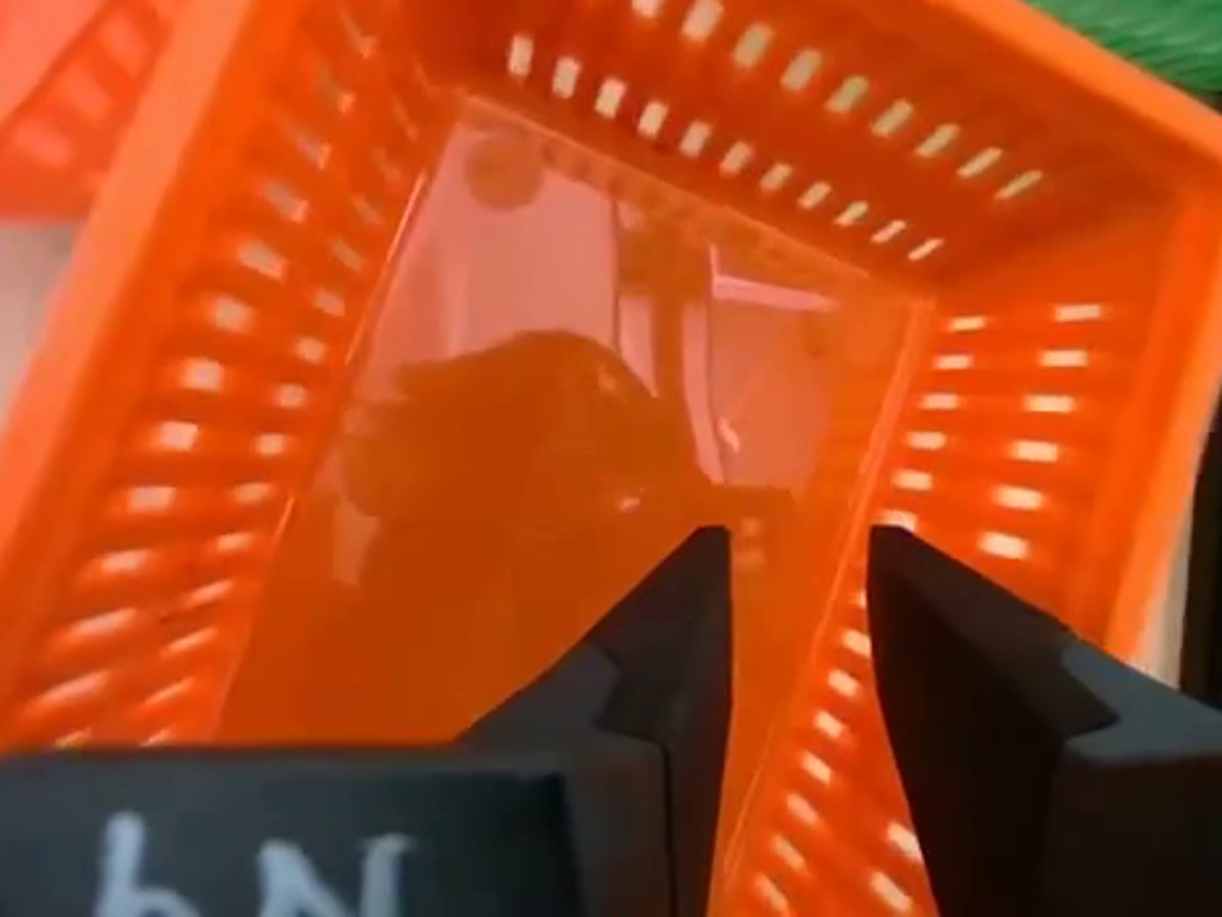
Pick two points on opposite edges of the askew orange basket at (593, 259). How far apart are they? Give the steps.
Actual span ≈ 13.3 cm
Edge pixels: (30, 376), (1193, 469)
Apparent span = √((1193 − 30)² + (469 − 376)²) = 1167 px
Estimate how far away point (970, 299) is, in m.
0.161
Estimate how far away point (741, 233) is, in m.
0.159
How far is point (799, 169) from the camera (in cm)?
14.7
